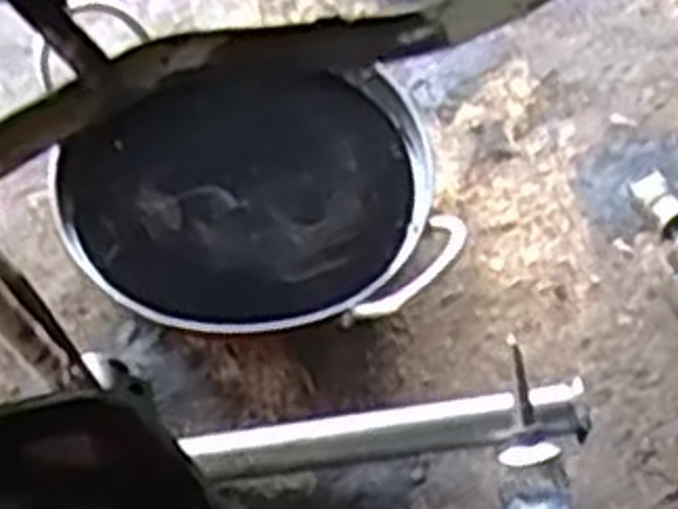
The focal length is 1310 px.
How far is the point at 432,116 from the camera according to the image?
0.852 m

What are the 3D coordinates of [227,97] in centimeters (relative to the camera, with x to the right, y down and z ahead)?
(-6.8, -9.6, 81.3)

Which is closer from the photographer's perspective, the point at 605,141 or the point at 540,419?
the point at 540,419

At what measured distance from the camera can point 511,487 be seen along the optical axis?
0.668 metres

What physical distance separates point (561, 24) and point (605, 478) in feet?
1.076

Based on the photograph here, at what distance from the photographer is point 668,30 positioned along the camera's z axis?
35.11 inches

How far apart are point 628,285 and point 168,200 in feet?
0.920

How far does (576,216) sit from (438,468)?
19.2cm

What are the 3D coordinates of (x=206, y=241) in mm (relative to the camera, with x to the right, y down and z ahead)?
(-77, -7, 765)

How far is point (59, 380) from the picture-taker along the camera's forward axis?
2.033 feet

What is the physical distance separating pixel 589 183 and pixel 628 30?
130mm

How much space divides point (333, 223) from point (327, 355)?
8.0 cm

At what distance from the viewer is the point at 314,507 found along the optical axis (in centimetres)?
70.6

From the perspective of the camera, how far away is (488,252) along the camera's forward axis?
79.9cm

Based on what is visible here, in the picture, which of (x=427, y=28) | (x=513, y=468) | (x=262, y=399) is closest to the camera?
(x=427, y=28)

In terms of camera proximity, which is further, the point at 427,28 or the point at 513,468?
the point at 513,468

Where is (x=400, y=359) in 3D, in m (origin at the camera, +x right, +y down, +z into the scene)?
(0.036, 0.061, 0.760)

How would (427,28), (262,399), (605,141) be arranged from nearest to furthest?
(427,28) < (262,399) < (605,141)

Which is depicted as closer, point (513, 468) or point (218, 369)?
point (513, 468)

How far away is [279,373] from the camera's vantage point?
2.459 feet

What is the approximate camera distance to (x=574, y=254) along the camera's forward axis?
31.33 inches

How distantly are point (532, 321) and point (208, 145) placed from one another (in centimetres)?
22.0

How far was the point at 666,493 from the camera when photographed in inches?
28.04
